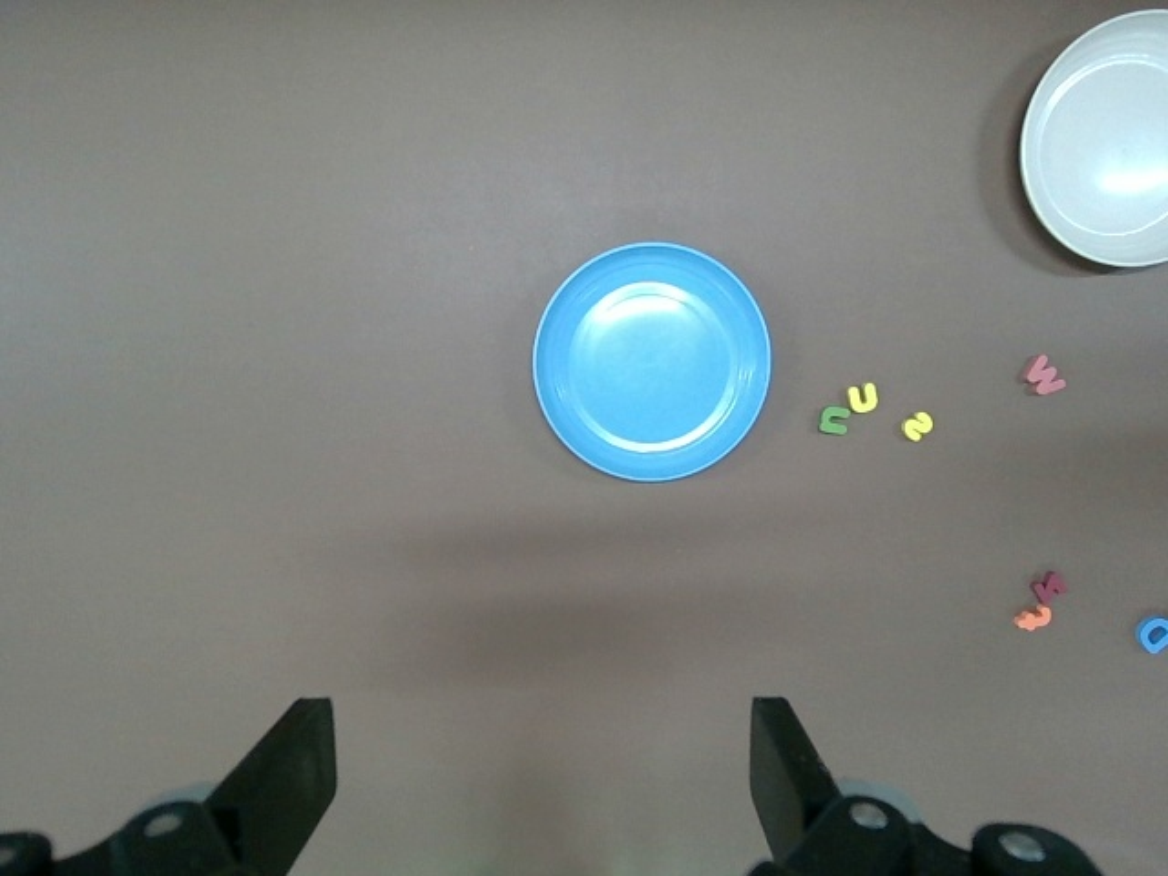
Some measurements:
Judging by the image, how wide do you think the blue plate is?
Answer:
19.6 centimeters
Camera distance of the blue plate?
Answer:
60.4 centimeters
